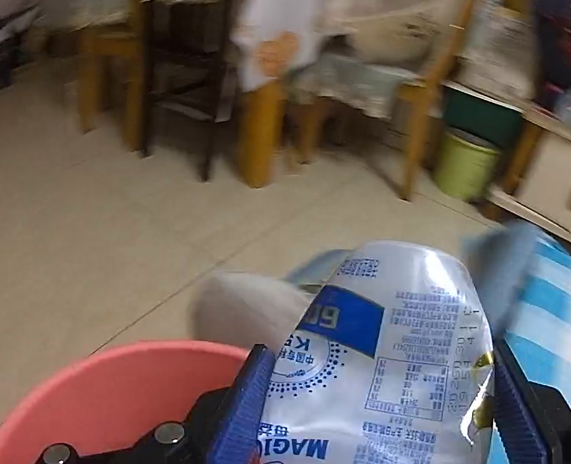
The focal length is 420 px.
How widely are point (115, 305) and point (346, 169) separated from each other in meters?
1.011

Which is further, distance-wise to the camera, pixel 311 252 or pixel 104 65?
pixel 104 65

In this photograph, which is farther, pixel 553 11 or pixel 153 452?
pixel 553 11

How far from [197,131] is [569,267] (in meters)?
1.554

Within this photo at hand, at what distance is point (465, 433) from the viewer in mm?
82

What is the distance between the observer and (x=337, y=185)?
4.800 feet

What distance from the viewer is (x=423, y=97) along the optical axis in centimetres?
122.8

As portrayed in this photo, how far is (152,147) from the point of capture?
1573mm

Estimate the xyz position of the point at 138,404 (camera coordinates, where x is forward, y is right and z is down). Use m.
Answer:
(0.226, -0.094, 0.101)

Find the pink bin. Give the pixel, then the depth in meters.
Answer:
(116,399), 0.217 meters

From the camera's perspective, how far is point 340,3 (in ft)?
3.244

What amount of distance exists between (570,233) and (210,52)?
1.336 m

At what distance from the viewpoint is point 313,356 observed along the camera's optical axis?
102 millimetres

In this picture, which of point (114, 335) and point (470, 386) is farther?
point (114, 335)

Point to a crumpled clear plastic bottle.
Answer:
(386, 412)

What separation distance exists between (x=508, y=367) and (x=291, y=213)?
1213 mm

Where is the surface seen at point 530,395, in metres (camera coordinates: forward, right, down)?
(0.073, 0.052, 0.036)

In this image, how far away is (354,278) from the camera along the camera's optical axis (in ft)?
0.348

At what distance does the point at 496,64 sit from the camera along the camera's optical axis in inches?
50.20
